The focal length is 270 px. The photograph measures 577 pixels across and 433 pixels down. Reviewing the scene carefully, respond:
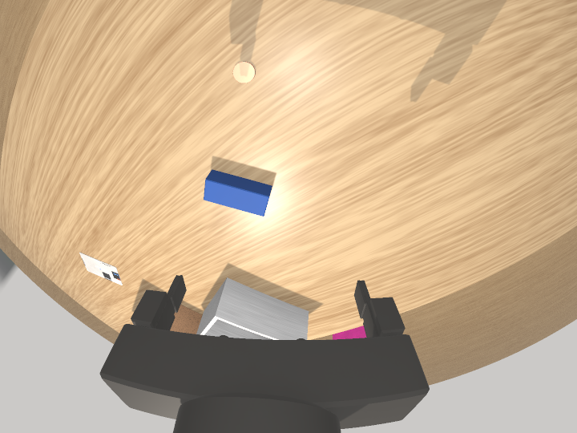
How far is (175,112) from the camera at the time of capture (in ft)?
0.696

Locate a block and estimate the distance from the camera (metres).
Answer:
(236,192), 0.236 metres

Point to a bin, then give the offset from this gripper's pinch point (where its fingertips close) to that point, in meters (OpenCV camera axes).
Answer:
(252, 315), offset (-0.035, 0.085, 0.169)

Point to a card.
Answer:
(101, 269)

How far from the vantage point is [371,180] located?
23.7 cm

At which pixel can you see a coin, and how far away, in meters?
[244,72], 0.186 meters

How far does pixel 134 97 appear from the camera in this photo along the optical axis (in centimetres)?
20.3

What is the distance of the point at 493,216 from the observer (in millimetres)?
245

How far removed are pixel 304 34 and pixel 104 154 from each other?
240 millimetres

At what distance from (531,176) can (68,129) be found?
0.529 metres

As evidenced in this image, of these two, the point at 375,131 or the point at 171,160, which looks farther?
the point at 171,160

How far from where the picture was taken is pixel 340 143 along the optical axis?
219 mm

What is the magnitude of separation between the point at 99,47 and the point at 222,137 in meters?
0.158

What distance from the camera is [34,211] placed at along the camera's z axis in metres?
0.320

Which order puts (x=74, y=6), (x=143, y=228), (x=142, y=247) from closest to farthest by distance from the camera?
1. (x=74, y=6)
2. (x=143, y=228)
3. (x=142, y=247)

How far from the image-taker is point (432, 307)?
5.968ft

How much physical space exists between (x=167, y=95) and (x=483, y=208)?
13.34 inches

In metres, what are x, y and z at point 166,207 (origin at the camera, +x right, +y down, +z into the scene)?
(-0.139, -0.010, 0.281)

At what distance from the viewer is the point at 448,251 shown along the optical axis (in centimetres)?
28.3

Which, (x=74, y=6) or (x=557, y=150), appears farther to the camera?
(x=557, y=150)

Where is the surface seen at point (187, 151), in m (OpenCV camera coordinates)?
(-0.096, -0.061, 0.236)
